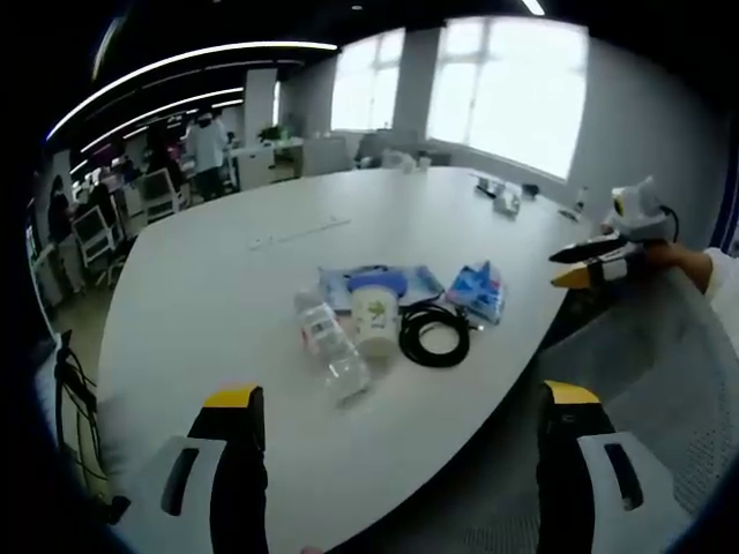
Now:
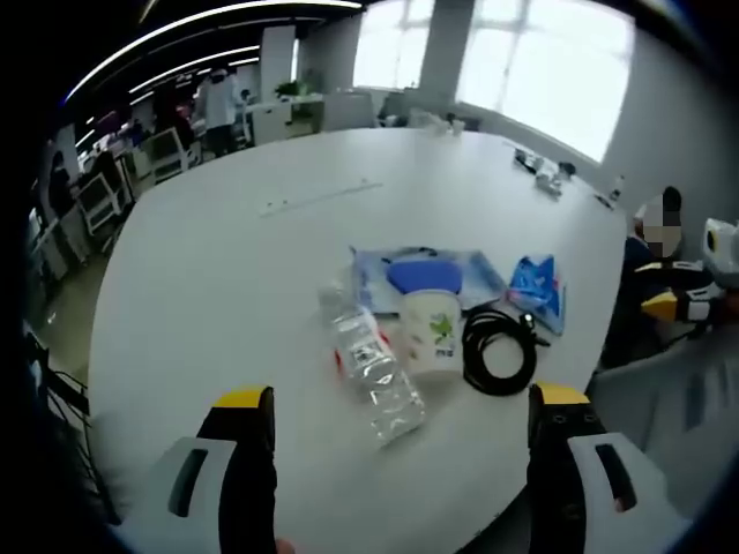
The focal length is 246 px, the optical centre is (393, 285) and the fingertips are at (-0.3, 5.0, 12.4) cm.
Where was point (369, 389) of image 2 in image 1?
[328, 363]
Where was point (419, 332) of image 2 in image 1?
[361, 315]
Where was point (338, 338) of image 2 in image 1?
[304, 321]
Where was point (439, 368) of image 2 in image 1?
[373, 336]
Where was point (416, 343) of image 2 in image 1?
[359, 322]
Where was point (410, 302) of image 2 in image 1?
[356, 296]
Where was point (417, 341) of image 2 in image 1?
[360, 320]
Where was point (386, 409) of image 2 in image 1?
[340, 376]
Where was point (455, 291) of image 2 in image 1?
[398, 292]
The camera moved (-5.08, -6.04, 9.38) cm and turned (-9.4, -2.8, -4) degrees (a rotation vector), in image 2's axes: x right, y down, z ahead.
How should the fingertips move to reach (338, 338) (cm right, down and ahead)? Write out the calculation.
Match in image 1: (304, 321)
Lens distortion: small
Corrected for the turn = (304, 321) rotated by (9.4, 2.8, 4) degrees = (317, 274)
Parallax in y = 274 - 338 = -64 px
Pixels from centre = 274 - 285 = -11 px
Depth = (focal length × move down - pixels from centre × move ahead) / parallax = (246 × (-6.04) - (-11) × 9.38) / (-64) = (-1485.84 - (-103.18)) / (-64) = -1382.66 / (-64) = 21.6 cm
Right of the camera ≈ -5.0 cm
Down from the camera ≈ 4.9 cm
Offset = (right, down, depth) - fingertips = (-5.0, 4.9, 21.6) - (-0.3, 5.0, 12.4) = (-4.7, -0.1, 9.2) cm
Would closing now pinch that exact spot? no
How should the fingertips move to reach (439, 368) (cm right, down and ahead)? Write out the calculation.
Match in image 1: (373, 336)
Lens distortion: small
Corrected for the turn = (373, 336) rotated by (9.4, 2.8, 4) degrees = (383, 294)
Parallax in y = 294 - 368 = -74 px
Pixels from centre = 294 - 285 = 9 px
Depth = (focal length × move down - pixels from centre × move ahead) / parallax = (246 × (-6.04) - 9 × 9.38) / (-74) = (-1485.84 - 84.42) / (-74) = -1570.26 / (-74) = 21.2 cm
Right of the camera ≈ 4.2 cm
Down from the camera ≈ 7.6 cm
Offset = (right, down, depth) - fingertips = (4.2, 7.6, 21.2) - (-0.3, 5.0, 12.4) = (4.5, 2.6, 8.8) cm
Would closing now pinch that exact spot? no
